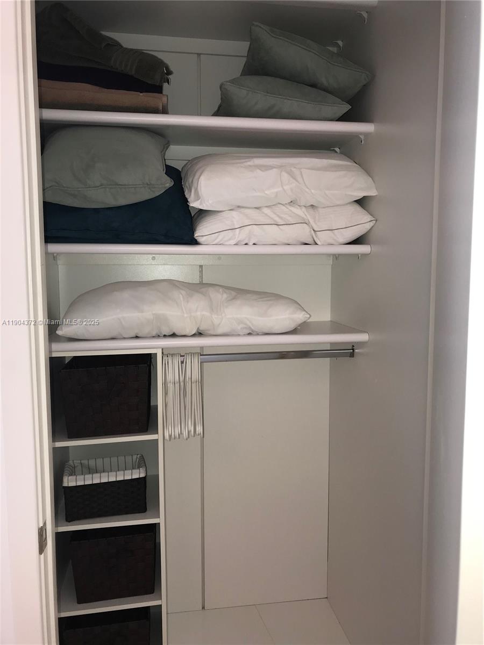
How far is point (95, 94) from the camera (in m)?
1.687
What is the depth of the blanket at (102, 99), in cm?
173.0
